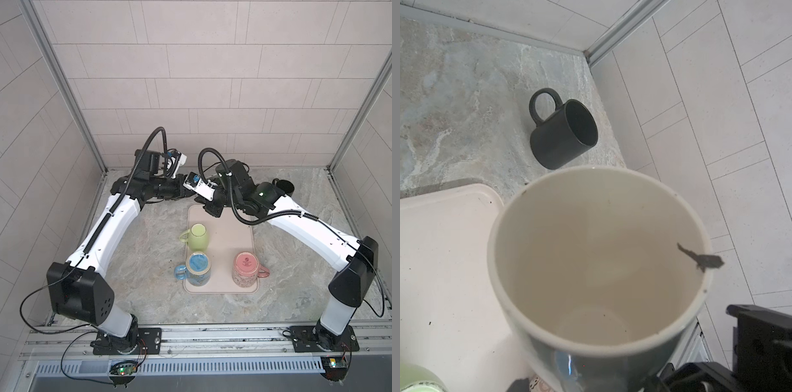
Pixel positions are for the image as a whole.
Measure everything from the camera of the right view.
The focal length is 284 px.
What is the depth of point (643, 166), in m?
0.81
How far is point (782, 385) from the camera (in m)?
0.10
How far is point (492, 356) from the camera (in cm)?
37.5
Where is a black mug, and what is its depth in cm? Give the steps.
Location: (563, 135)
Endpoints: (529, 141), (585, 106)
Apparent span = sqrt((585 - 529)^2 + (141 - 106)^2) = 66 px
Actual span: about 11.5 cm
Depth = focal length * actual span / apparent span = 284 * 11.5 / 66 = 49.5 cm
